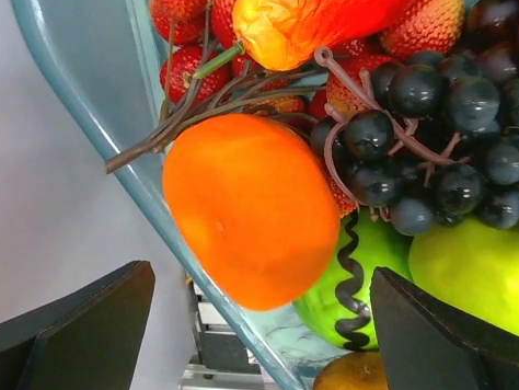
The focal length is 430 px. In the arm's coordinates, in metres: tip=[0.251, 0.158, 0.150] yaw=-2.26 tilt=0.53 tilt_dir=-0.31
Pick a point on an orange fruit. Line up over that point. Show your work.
Orange fruit: at (246, 193)
Spot straight below the gripper: (263, 265)
Gap right in the picture ~ -0.006 m
Gap up in the picture ~ 0.026 m
Picture right, in the arm's axes = (cos(yaw), sin(yaw)) = (cos(-2.26), sin(-2.26)) = (-0.636, -0.772)
Picture up, in the arm's axes = (-sin(yaw), cos(yaw)) = (0.772, -0.636)
Move = gap right * picture right + gap up * picture up = -0.006 * (-0.636, -0.772) + 0.026 * (0.772, -0.636) = (0.024, -0.012) m
Target = tip + move = (0.251, 0.158) + (0.024, -0.012) = (0.275, 0.146) m
Distance to move = sqrt(0.024**2 + (-0.012)**2) = 0.027 m
Lined up to begin with (within 0.02 m)? 0.027 >= 0.02, so no
